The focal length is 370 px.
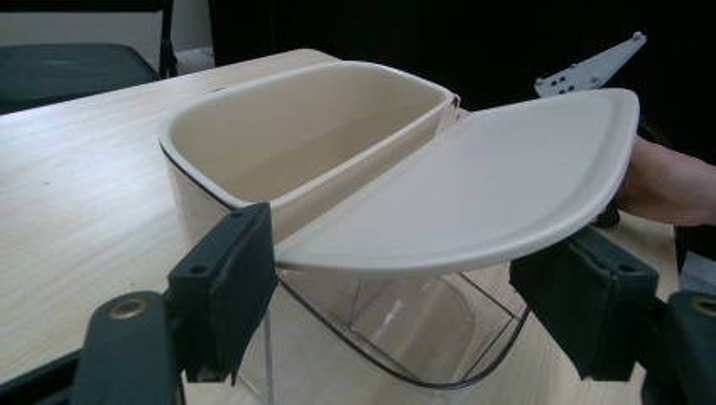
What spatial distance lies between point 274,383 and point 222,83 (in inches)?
16.33

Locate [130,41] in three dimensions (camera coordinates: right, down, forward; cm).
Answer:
(-88.3, -62.8, 141.2)

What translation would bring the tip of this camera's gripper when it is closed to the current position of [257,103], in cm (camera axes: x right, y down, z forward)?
(-6.0, -5.7, 7.1)

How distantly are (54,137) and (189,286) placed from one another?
392mm

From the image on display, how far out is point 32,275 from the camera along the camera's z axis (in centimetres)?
23.3

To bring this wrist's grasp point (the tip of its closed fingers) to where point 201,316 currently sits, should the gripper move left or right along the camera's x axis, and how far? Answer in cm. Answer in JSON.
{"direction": "left", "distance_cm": 3.7}

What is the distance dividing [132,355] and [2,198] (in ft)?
1.086

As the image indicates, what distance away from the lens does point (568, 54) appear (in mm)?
774

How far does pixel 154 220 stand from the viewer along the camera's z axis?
0.287 metres

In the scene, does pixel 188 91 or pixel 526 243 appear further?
pixel 188 91

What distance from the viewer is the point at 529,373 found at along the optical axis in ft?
0.778

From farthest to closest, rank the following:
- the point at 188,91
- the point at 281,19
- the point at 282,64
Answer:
the point at 281,19, the point at 282,64, the point at 188,91

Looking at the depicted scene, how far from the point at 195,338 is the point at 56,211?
0.290 metres

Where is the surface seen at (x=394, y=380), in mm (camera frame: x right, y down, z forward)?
(22, 107, 219)

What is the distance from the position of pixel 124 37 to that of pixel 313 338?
161.2 centimetres

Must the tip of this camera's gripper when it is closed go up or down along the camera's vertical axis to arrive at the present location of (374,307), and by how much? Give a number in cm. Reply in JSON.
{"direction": "down", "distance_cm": 6.6}

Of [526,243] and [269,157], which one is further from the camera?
[269,157]

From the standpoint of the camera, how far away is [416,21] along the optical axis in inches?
36.87

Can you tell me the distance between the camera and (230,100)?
171 millimetres

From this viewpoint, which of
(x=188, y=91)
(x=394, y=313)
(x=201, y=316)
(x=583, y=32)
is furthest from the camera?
(x=583, y=32)

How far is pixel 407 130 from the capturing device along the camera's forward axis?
17.1cm

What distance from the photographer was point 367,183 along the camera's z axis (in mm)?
154

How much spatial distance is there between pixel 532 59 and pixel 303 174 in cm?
78.4

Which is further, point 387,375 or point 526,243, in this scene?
point 387,375

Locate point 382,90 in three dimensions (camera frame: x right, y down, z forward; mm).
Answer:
(15, -71, 231)

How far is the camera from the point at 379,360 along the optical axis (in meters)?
0.227

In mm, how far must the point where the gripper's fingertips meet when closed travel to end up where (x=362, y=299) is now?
158
